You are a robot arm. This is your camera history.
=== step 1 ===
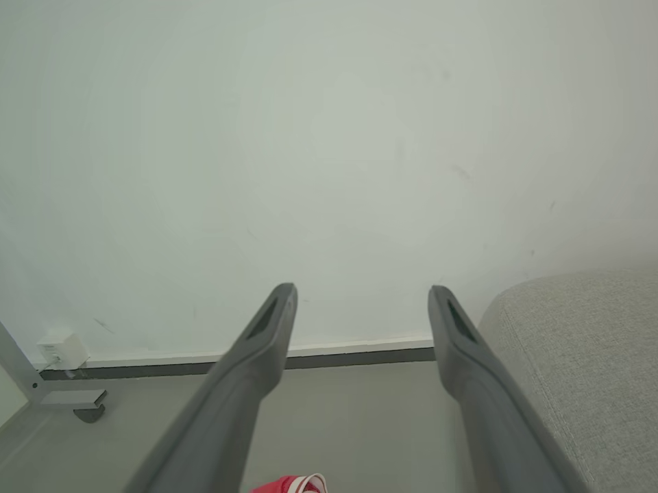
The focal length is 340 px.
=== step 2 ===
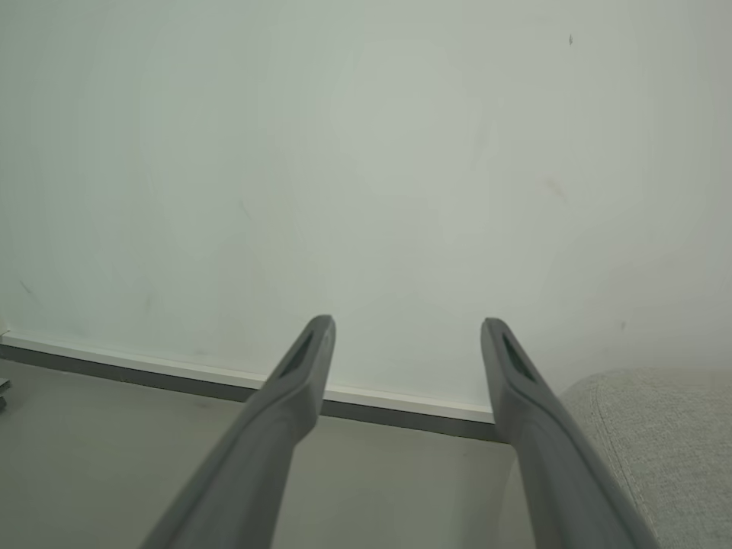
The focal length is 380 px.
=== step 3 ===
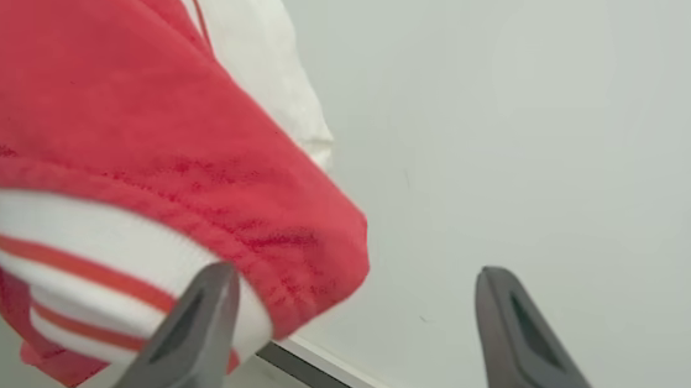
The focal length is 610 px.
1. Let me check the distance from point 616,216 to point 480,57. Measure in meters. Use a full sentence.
From point 616,216 to point 480,57 it is 0.230 metres.
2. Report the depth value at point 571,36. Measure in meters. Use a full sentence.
In this image, the depth of point 571,36 is roughly 0.627 metres.
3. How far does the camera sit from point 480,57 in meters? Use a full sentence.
The camera is separated from point 480,57 by 0.683 metres.
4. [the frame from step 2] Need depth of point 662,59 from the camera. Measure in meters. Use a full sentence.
Along the camera's viewing axis, point 662,59 is 0.370 metres out.
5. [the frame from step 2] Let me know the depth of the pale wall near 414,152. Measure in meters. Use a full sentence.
The range from the camera to the pale wall near 414,152 is 0.479 metres.
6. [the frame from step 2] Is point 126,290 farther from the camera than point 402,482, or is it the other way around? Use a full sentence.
Measured from the camera, the farther of point 126,290 and point 402,482 is point 126,290.
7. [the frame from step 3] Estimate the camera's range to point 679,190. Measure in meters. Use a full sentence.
The distance from the camera to point 679,190 is 0.595 metres.
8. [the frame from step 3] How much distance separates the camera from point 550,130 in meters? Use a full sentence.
Point 550,130 is at a depth of 0.654 metres.
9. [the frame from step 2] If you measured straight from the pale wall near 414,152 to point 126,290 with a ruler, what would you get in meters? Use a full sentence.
As the crow flies, the pale wall near 414,152 to point 126,290 is 0.552 metres.
